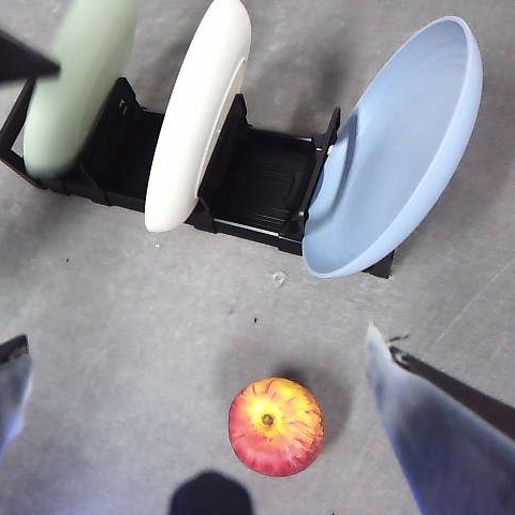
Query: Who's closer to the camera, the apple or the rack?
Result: The apple
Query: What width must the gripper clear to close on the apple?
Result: About 0.068 metres
